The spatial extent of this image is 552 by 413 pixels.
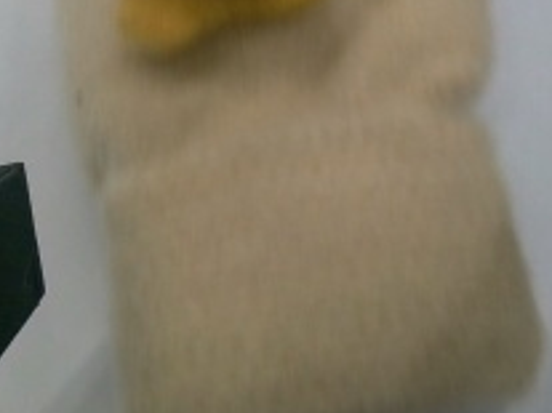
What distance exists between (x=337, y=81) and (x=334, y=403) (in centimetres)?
5.9

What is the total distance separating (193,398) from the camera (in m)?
0.09

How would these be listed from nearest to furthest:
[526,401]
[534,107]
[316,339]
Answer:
[316,339]
[526,401]
[534,107]

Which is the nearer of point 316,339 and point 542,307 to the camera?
point 316,339

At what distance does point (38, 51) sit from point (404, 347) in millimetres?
124

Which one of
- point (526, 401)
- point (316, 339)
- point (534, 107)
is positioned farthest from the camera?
point (534, 107)

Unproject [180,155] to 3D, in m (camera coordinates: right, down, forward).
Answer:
(-0.017, -0.009, 0.105)

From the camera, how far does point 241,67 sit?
109mm

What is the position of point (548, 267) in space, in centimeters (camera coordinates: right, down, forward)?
(6.5, 1.5, 13.7)

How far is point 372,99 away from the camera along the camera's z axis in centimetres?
11.0

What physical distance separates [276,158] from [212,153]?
1.2cm

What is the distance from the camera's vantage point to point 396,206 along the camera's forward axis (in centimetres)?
10.2

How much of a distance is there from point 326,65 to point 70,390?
3.44 inches

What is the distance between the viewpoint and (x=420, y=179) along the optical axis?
0.10 meters

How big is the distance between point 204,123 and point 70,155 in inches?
2.18

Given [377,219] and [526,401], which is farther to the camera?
[526,401]

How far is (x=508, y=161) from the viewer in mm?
147

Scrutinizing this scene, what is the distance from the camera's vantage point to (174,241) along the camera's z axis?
0.10m

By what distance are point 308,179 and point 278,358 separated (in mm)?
31

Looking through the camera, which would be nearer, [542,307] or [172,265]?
[172,265]

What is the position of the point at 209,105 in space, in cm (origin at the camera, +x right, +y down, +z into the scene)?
(-1.2, -1.9, 10.8)

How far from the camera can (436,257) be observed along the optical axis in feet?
0.33

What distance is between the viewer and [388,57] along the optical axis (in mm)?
113
